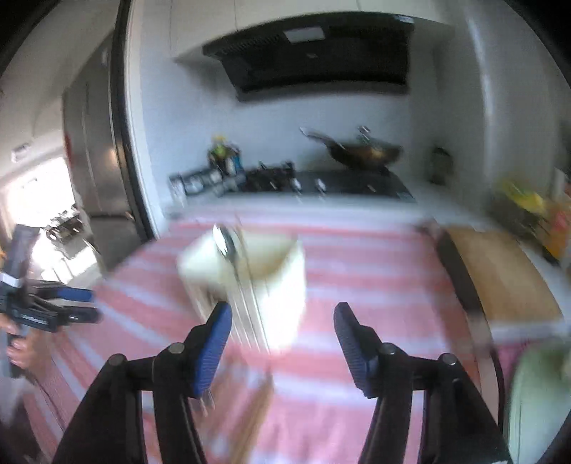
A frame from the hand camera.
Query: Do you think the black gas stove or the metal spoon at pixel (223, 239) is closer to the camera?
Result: The metal spoon.
